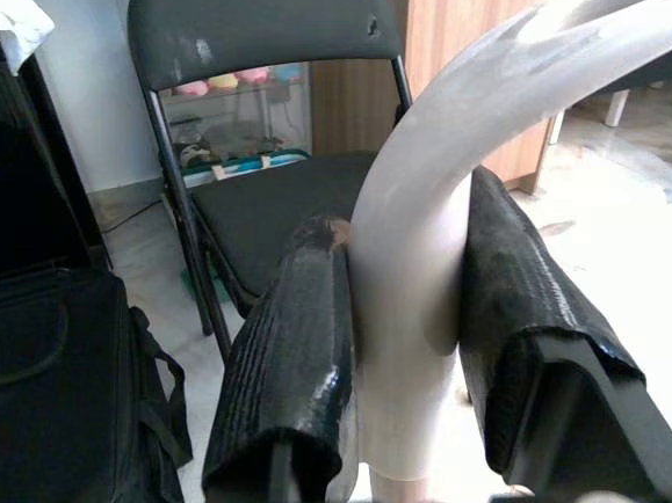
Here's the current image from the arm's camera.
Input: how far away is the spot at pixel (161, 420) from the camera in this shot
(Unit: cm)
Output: 78.1
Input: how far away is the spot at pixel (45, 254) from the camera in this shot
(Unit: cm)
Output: 90.3
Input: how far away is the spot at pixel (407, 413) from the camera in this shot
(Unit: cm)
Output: 9.1
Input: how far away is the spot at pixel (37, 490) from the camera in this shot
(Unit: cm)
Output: 50.8
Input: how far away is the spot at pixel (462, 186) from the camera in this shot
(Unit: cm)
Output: 6.3
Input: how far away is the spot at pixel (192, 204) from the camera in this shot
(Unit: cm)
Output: 68.4
